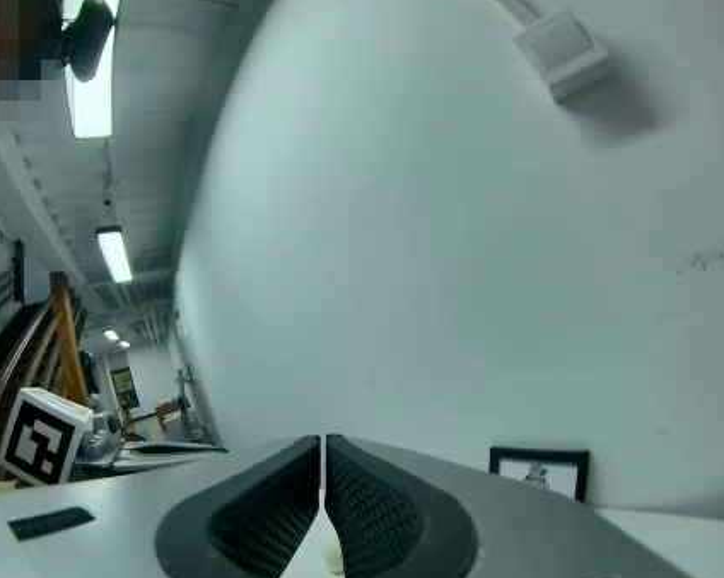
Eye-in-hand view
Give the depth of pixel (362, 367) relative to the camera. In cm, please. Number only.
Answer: 57.2
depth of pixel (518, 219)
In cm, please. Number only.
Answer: 32.4
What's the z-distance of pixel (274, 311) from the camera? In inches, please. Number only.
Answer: 33.0
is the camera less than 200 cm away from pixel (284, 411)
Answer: yes
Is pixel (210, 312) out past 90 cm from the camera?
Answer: yes
